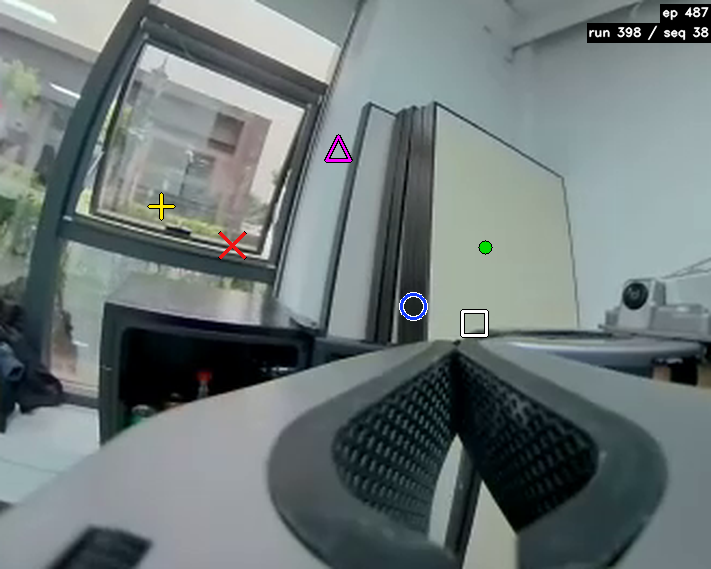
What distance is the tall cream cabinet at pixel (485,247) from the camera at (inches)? Roughly 40.6 in from the viewpoint.
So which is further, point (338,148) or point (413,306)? The more distant is point (338,148).
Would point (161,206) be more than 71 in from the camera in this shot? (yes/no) No
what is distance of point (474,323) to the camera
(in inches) It's roughly 38.5 in from the lens.
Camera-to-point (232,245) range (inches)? I'd estimate 60.0 in.
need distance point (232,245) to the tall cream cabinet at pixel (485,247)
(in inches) approx 43.6 in
